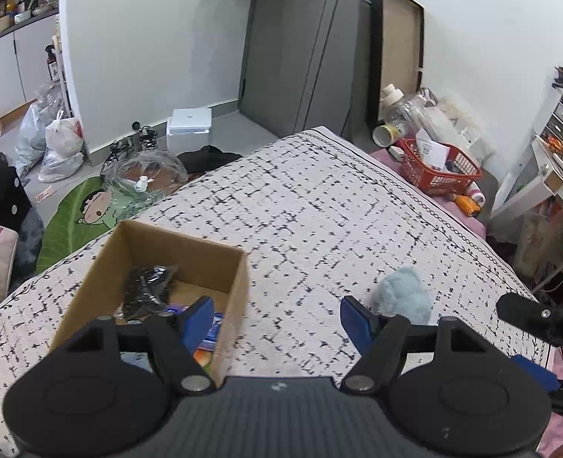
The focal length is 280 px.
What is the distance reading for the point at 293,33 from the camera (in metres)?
1.078

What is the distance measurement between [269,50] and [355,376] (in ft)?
4.929

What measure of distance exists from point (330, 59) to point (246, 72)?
581mm

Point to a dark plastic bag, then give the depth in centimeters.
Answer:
(145, 287), 29.0 centimeters

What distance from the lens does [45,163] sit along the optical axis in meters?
0.941

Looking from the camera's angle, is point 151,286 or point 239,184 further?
point 239,184

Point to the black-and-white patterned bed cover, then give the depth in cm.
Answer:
[318,216], 45.3 cm

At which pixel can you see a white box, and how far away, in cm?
(188, 125), 115.6 cm

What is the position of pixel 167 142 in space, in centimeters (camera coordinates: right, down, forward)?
(-51.2, -38.9, 114.9)

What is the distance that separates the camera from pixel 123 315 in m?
0.285

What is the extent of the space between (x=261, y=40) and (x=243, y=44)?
12.4 centimetres

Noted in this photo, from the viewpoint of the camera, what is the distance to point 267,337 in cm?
31.8

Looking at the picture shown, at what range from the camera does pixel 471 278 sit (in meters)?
0.410

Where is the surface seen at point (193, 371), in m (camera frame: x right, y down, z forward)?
(-0.023, 0.037, 0.063)

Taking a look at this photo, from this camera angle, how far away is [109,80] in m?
0.903

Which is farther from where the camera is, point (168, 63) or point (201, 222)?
point (168, 63)

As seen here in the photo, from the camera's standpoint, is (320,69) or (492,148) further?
(320,69)

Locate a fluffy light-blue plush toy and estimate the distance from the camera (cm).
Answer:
(403, 293), 30.1 cm

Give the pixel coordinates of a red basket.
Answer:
[437, 167]

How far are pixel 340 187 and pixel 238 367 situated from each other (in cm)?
35.4

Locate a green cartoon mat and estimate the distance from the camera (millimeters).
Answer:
(81,223), 881 millimeters

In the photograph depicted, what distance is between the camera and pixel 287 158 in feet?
1.746

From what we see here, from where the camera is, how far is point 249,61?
1.356 m
